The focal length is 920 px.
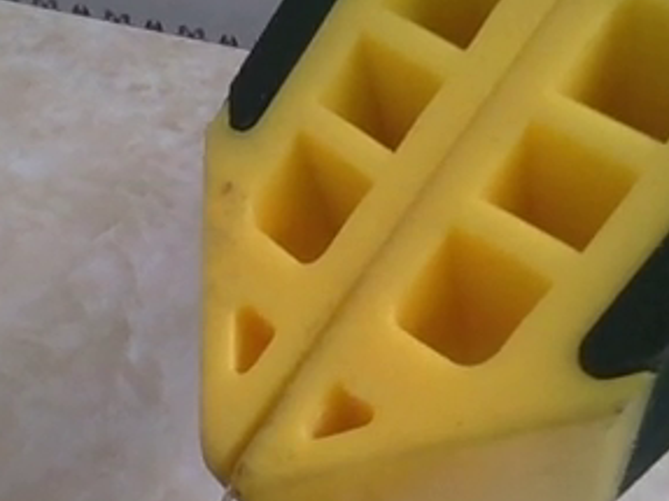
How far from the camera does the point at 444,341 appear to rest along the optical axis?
9.2 centimetres

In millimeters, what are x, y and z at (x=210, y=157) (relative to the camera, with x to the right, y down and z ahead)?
(-13, -10, 96)

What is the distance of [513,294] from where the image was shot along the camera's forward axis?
0.08 metres

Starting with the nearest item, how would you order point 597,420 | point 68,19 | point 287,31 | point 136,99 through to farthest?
point 597,420 → point 287,31 → point 136,99 → point 68,19

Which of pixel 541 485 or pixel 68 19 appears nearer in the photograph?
pixel 541 485

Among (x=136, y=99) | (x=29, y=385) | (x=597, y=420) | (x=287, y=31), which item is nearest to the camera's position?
(x=597, y=420)

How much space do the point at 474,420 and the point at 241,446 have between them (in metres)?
0.02

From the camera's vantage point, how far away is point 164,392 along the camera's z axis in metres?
0.36

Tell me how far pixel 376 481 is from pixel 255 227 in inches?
1.08

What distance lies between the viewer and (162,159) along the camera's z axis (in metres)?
0.49

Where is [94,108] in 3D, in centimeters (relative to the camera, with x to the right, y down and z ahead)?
(-13.8, -8.2, 52.7)

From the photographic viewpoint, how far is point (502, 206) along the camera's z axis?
8.6 cm

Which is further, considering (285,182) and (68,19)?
(68,19)

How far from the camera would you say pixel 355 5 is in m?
0.09

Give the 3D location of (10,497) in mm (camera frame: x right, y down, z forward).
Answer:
(-112, 86, 302)

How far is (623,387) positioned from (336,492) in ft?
0.09

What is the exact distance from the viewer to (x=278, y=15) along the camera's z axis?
9.7 centimetres

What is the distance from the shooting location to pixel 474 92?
86 millimetres

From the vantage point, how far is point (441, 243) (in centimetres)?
8.3

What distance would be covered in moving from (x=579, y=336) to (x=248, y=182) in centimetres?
3.5

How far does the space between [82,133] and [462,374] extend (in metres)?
0.46

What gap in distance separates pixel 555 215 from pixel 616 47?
15mm

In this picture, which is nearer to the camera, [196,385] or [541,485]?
[541,485]
